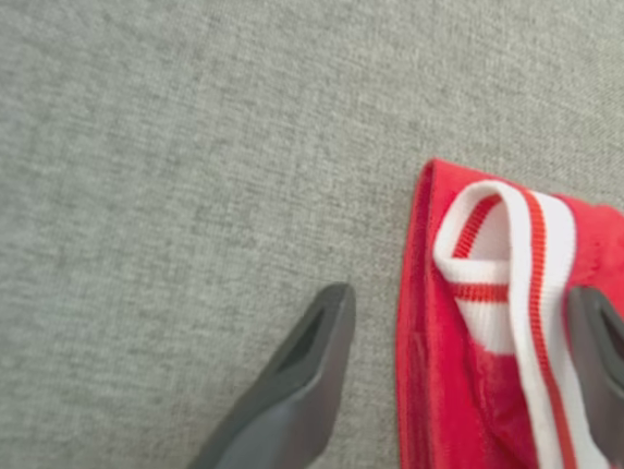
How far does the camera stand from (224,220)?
9.6 cm

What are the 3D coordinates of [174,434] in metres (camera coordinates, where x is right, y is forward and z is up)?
(-0.021, 0.086, -0.031)

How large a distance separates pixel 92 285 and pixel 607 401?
80 mm

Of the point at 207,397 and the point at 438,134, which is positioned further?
the point at 438,134

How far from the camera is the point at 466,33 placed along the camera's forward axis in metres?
0.123

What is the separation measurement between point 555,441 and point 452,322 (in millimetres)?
29

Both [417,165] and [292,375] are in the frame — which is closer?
[292,375]

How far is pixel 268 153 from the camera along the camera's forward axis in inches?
3.99

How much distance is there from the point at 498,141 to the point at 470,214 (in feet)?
0.081

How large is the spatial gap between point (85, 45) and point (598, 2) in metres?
0.130

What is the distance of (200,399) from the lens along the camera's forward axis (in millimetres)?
88

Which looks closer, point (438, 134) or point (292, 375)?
point (292, 375)

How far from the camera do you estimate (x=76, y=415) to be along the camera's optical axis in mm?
84

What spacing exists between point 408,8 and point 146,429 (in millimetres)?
99

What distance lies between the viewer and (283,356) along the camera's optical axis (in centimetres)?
8.3

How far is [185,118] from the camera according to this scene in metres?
0.100

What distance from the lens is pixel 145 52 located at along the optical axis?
10.2 cm

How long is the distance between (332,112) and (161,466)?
2.69 inches

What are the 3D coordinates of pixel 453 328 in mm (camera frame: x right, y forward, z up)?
(27, 99, -18)

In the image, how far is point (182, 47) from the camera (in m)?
0.104

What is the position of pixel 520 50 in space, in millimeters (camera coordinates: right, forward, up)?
(51, 126, 46)
